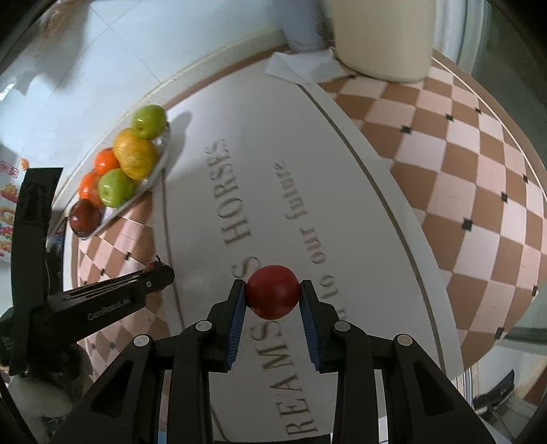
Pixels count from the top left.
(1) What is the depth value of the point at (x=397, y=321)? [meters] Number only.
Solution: 0.141
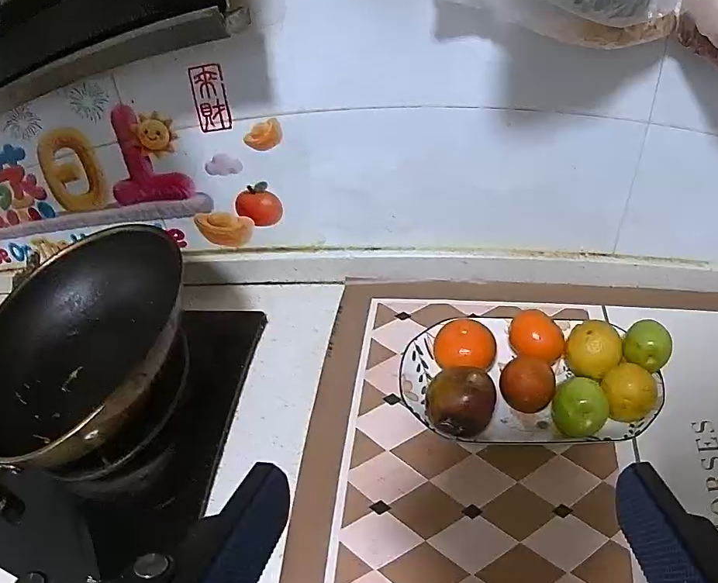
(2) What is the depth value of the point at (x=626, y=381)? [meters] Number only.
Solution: 0.386
